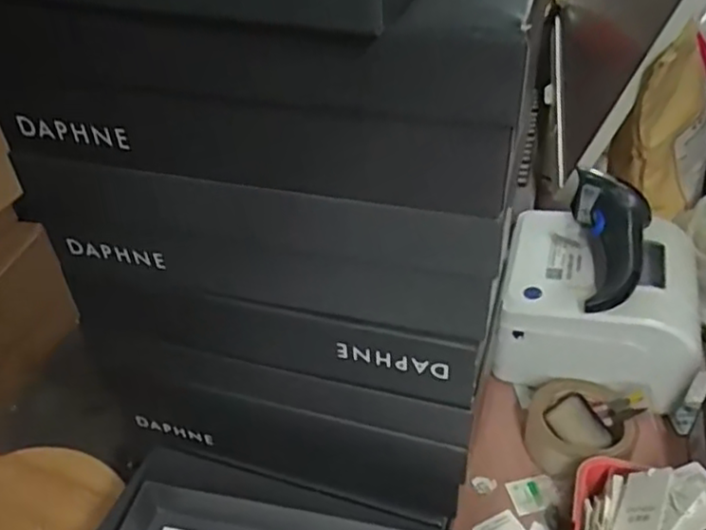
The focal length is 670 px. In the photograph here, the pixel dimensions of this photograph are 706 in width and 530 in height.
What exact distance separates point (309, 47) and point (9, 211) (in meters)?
1.453

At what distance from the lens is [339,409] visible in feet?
1.560

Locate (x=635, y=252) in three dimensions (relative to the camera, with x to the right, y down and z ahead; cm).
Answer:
(27.6, -1.3, 65.5)

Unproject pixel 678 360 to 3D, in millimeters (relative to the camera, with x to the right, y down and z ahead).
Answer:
(309, 90, 635)

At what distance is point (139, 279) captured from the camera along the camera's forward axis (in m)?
0.456

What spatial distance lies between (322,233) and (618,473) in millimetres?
382

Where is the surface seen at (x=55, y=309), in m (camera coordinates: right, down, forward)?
(-0.711, 0.105, 1.601)

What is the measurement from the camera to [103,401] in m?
1.651

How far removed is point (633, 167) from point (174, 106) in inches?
23.33

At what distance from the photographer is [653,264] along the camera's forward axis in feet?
2.273

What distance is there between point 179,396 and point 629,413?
422 millimetres

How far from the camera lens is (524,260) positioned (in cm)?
72.2

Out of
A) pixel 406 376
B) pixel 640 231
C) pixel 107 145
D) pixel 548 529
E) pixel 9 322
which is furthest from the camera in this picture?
pixel 9 322

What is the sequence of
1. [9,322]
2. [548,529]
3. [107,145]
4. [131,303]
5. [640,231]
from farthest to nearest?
[9,322], [640,231], [548,529], [131,303], [107,145]

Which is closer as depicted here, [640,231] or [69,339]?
[640,231]

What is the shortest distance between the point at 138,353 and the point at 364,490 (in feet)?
0.675

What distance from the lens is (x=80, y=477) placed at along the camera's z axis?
77.9 cm

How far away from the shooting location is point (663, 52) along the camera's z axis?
672mm

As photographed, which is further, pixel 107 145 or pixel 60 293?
pixel 60 293

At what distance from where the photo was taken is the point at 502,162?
0.312 metres

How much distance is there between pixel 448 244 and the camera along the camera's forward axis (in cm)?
35.5

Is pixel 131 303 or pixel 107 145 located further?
pixel 131 303

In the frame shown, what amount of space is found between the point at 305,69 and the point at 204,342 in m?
0.243
